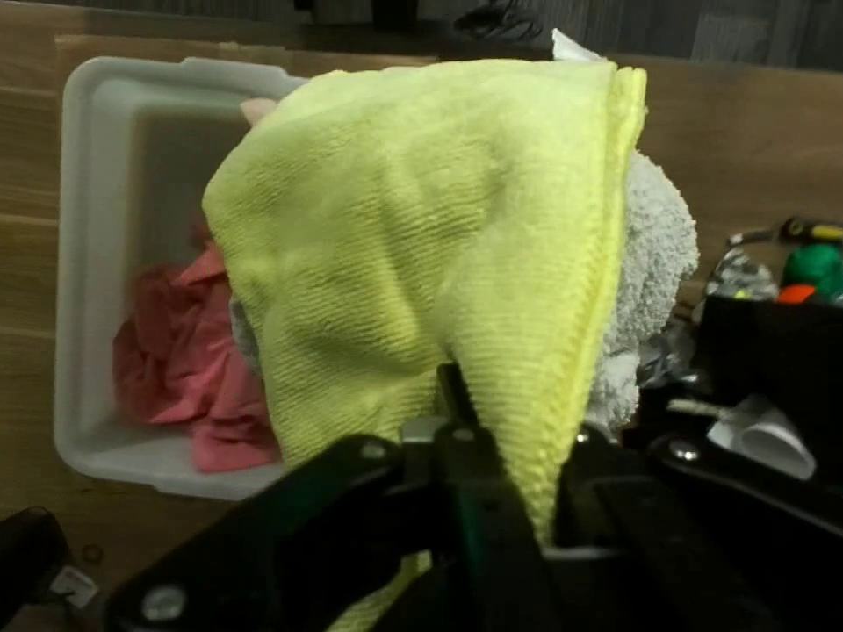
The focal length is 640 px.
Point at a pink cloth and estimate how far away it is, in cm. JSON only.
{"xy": [186, 383], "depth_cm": 62.6}
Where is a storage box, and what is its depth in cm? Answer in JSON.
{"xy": [151, 121], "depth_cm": 59.1}
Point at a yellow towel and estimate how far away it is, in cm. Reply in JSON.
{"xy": [417, 204], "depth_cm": 15.2}
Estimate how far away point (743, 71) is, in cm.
85.1
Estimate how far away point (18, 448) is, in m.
0.964
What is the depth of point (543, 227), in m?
0.139
